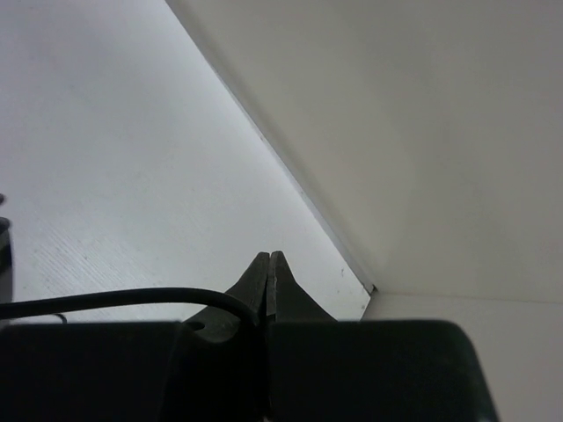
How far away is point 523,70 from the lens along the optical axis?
0.36 meters

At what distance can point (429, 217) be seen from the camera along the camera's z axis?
1.870 ft

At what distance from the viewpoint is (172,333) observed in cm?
3.3

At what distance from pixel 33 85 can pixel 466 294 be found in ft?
2.47

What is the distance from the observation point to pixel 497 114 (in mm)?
404

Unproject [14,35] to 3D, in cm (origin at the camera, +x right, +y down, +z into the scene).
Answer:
(-29.6, -19.6, 37.9)

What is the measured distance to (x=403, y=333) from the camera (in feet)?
0.11

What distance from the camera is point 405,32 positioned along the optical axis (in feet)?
1.28

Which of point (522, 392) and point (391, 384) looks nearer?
point (391, 384)

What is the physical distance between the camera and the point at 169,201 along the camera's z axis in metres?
0.48

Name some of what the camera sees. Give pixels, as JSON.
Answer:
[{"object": "thin black cable", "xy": [133, 300]}]

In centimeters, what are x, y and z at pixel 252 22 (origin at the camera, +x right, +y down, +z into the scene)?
(-4.3, -26.6, 47.9)

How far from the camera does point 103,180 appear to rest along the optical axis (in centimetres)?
42.4

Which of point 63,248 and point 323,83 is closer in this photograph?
point 63,248

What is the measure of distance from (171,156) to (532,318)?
63.9 cm

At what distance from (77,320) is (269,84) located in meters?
0.41

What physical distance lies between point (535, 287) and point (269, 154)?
49.4 centimetres

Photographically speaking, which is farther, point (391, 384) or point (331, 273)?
point (331, 273)
